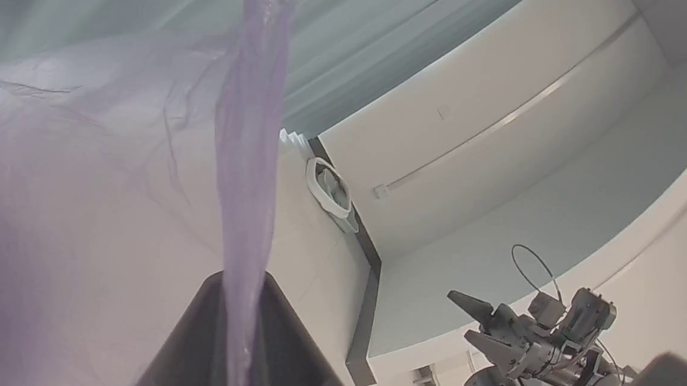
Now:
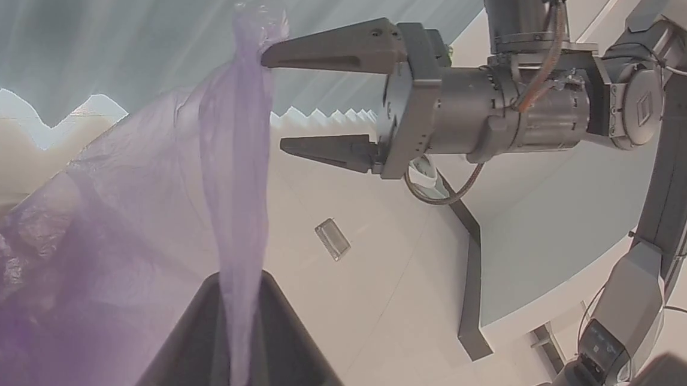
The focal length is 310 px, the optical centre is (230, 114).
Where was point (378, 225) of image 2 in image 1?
[286, 245]
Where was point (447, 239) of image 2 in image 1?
[349, 267]
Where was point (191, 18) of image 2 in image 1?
[152, 12]
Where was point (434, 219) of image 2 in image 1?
[340, 247]
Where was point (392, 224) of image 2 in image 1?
[300, 246]
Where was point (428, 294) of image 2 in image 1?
[323, 317]
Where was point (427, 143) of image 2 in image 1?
moved
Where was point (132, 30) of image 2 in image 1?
[90, 8]
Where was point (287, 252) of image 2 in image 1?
[196, 258]
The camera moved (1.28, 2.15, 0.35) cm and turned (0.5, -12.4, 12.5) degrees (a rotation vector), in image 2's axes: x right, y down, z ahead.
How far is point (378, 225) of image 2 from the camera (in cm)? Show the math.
Same point in image 1: (286, 245)
Lens distortion: too large to triangulate
Depth ≈ 103.7 cm
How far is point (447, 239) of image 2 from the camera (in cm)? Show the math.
Same point in image 1: (349, 267)
Lens distortion: too large to triangulate
Depth ≈ 130.1 cm
